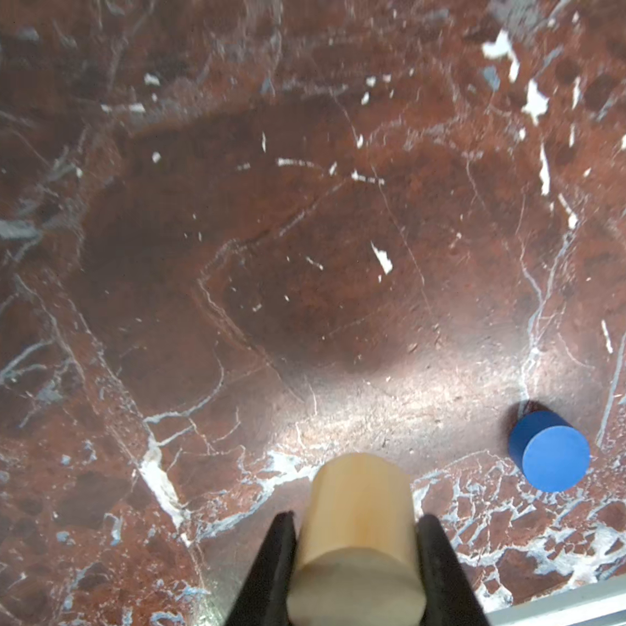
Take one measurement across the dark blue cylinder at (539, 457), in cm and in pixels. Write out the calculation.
Physical span ≈ 2.9 cm
Edge pixels: (524, 477), (566, 422)
Span in the image = sqrt((566 - 524)^2 + (477 - 422)^2) = 69 px
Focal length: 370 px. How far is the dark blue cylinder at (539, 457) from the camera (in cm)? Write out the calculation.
Depth = focal length * physical span / span in the image = 370 * 2.9 / 69 = 15.6 cm
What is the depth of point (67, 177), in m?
0.146
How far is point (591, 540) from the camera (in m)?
0.188
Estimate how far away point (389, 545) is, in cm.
7.8
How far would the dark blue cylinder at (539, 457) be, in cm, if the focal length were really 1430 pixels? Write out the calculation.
Depth = focal length * physical span / span in the image = 1430 * 2.9 / 69 = 60.1 cm
